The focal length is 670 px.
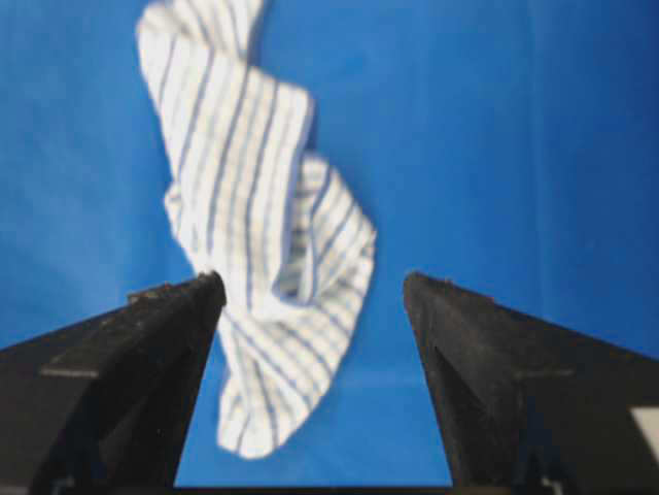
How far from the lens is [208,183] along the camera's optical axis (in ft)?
1.51

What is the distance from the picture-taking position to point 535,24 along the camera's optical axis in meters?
0.53

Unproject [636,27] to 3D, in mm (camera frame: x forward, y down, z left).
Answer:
(547, -188, -255)

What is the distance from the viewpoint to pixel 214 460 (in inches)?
17.86

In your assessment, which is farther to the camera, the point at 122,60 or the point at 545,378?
the point at 122,60

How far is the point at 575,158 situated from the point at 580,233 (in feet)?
0.20

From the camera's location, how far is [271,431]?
440 millimetres

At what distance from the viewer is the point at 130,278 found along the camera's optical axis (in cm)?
45.6

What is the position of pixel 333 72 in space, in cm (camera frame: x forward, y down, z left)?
(49.8, -13.7, -0.6)

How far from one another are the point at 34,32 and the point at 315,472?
0.36 m

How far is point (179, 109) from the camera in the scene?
465 mm

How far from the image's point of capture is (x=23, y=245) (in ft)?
1.47

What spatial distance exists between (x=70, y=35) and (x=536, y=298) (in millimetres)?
389

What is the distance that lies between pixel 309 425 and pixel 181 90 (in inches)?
9.82

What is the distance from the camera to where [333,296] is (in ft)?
1.52

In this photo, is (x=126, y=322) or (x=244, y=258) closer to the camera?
(x=126, y=322)

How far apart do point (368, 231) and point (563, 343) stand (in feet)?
1.26

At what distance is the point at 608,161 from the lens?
530 mm

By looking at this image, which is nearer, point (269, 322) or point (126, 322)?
point (126, 322)

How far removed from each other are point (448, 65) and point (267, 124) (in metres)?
0.15

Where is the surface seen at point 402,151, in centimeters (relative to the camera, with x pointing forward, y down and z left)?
(50.1, -7.9, -5.7)
